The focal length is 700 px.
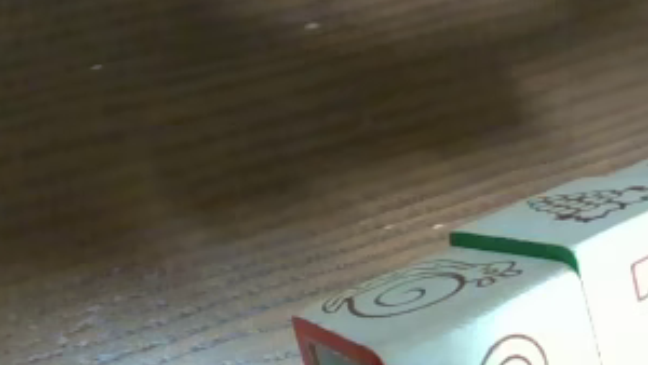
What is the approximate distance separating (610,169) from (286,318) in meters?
0.10

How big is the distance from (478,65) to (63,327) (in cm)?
11.8

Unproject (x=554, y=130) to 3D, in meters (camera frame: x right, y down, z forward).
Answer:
(0.062, -0.014, 0.190)

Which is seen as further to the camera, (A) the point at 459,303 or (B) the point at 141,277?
(B) the point at 141,277

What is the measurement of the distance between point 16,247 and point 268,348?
6.0 cm

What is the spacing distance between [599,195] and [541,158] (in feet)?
0.24

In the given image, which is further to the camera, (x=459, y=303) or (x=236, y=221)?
(x=236, y=221)

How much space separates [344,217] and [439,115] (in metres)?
0.04

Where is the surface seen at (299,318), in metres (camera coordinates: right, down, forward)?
(-0.004, 0.020, 0.105)

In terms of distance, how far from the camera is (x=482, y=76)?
183 millimetres

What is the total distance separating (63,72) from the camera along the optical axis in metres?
0.15

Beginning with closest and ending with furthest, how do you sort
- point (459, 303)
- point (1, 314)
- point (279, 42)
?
point (459, 303) < point (1, 314) < point (279, 42)

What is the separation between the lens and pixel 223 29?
160 millimetres

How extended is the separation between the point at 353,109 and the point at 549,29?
6.2cm

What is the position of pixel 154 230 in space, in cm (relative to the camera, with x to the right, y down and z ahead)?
(-3.8, 1.0, 15.4)

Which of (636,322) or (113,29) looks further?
(113,29)

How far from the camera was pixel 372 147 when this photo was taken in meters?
0.17

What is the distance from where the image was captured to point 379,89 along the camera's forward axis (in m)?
0.17

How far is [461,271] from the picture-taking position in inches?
4.04

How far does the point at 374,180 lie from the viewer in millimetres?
172

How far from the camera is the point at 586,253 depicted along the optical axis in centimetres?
9.3

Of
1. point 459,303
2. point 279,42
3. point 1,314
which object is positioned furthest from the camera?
point 279,42

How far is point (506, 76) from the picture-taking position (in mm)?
186
